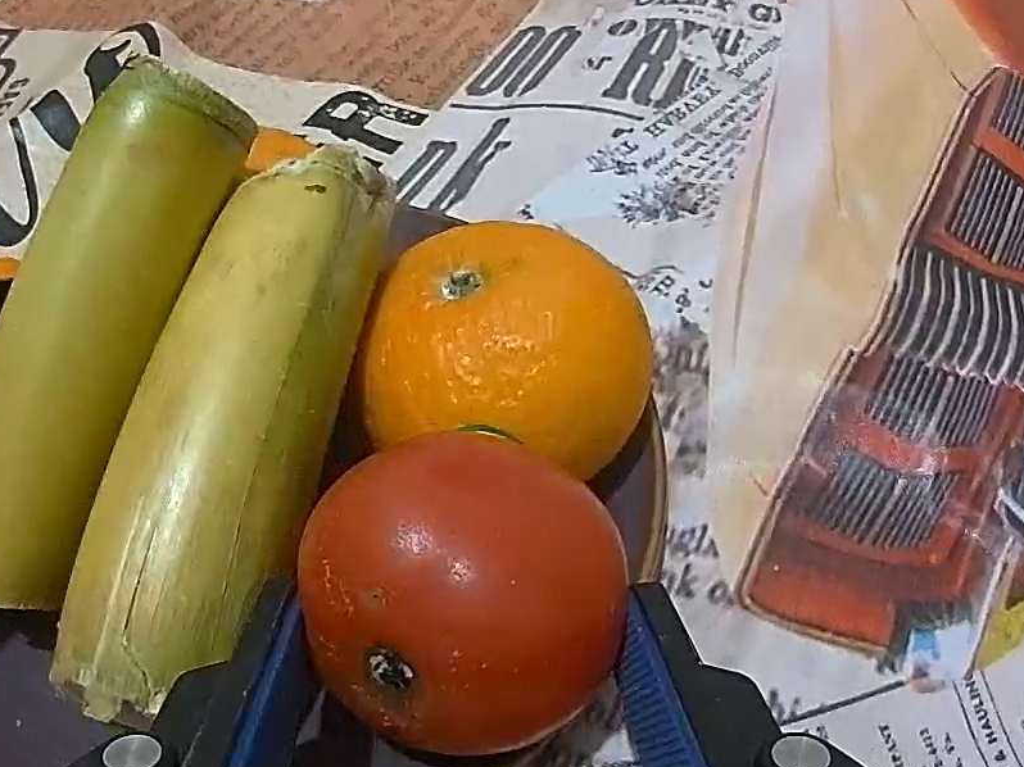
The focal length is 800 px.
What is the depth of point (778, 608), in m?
0.14
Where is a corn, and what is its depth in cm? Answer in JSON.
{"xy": [211, 480], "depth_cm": 12.0}
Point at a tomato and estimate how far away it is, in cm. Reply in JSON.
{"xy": [461, 572], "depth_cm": 9.8}
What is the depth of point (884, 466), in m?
0.16
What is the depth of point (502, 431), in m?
0.14
